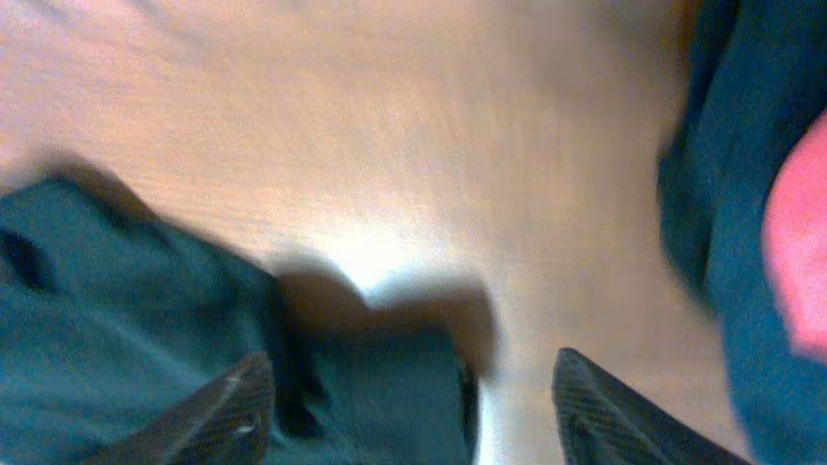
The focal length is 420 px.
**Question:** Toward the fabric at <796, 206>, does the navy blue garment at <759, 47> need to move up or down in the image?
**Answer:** down

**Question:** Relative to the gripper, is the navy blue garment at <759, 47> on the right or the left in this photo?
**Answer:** right

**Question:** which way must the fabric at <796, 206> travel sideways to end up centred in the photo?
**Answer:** left

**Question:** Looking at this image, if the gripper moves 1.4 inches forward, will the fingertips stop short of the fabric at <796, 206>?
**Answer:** yep

